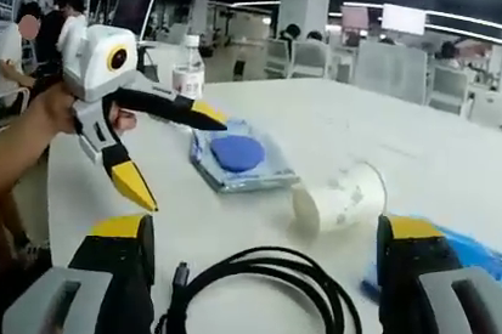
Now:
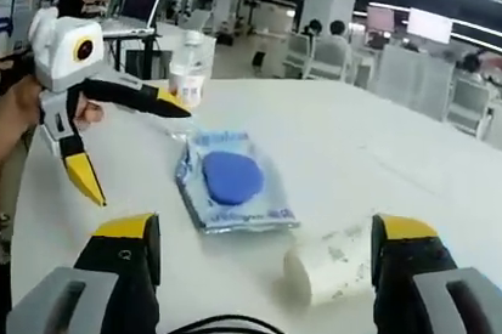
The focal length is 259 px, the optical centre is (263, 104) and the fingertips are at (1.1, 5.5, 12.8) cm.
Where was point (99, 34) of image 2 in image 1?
[132, 42]
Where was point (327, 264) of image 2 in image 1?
[328, 192]
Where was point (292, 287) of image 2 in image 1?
[302, 222]
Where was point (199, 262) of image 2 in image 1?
[220, 215]
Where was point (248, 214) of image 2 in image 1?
[258, 173]
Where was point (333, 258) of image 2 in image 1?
[332, 188]
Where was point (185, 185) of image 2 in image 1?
[199, 161]
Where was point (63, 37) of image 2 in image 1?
[96, 45]
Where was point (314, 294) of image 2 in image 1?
[321, 221]
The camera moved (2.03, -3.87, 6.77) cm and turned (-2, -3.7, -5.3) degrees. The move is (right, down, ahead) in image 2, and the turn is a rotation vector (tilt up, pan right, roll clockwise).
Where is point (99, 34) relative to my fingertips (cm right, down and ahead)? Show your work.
In image 1: (132, 42)
Lens distortion: too large to triangulate
Depth ~ 21.8 cm
Right of the camera ~ -16.8 cm
Down from the camera ~ -7.1 cm
From the fingertips = (right, down, depth) - fingertips = (-16.8, -7.1, 21.8) - (1.1, 5.5, 12.8) = (-17.9, -12.6, 9.0) cm
Between the fingers? no
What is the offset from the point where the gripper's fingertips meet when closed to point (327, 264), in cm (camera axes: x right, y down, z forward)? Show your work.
In image 1: (328, 192)
Lens distortion: too large to triangulate
Depth ~ 16.5 cm
Right of the camera ~ 4.9 cm
Down from the camera ~ 12.2 cm
From the fingertips = (right, down, depth) - fingertips = (4.9, 12.2, 16.5) - (1.1, 5.5, 12.8) = (3.8, 6.7, 3.7) cm
Between the fingers? no
